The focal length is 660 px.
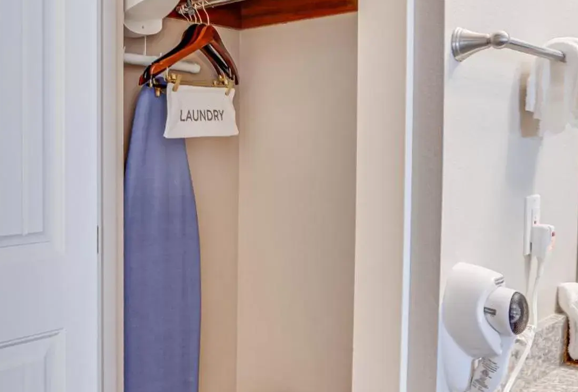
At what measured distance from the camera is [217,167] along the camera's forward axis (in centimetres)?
213

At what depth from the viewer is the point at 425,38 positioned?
1.16 meters

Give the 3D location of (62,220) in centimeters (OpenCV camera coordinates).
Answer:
(-52, 6, 148)

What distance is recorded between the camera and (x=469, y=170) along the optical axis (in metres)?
1.23

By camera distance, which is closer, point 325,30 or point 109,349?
point 109,349

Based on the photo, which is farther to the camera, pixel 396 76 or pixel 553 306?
pixel 553 306

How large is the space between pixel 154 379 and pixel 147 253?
373 mm

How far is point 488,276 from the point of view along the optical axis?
3.82ft

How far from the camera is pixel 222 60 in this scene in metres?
2.01

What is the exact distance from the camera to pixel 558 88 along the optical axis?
4.57 ft

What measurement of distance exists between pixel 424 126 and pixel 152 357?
1130 millimetres

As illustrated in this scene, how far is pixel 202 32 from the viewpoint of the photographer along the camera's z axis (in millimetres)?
1911

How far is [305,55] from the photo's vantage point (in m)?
2.03

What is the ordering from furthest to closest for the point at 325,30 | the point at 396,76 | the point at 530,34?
the point at 325,30, the point at 530,34, the point at 396,76

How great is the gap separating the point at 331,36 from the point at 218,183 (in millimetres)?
582

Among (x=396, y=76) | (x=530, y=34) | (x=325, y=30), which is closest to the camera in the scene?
(x=396, y=76)

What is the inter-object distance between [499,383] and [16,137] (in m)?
1.06

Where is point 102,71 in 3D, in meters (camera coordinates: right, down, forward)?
(-0.46, -0.30, 1.58)

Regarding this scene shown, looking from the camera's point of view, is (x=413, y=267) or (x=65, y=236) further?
(x=65, y=236)

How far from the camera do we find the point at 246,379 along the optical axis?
2.23 metres

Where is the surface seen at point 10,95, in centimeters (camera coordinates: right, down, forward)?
(-59, -21, 135)

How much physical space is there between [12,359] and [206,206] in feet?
2.80

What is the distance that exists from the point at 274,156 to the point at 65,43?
2.73ft
